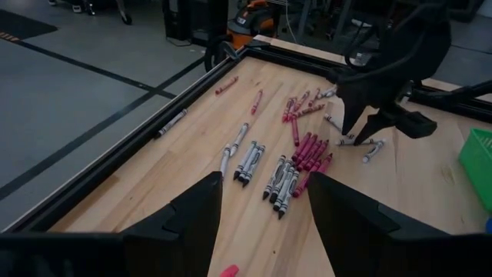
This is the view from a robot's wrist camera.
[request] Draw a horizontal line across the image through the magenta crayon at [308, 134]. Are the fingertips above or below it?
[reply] below
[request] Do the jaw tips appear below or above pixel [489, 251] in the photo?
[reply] above
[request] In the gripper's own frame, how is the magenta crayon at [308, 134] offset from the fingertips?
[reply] 9.8 centimetres to the right, 8.6 centimetres down and 32.8 centimetres forward
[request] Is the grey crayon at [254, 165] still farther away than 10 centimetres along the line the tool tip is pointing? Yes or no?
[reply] yes
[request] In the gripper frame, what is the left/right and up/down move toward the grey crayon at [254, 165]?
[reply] 0.1 centimetres to the left and 11.0 centimetres down
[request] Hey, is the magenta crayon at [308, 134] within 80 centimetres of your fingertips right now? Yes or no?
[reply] yes
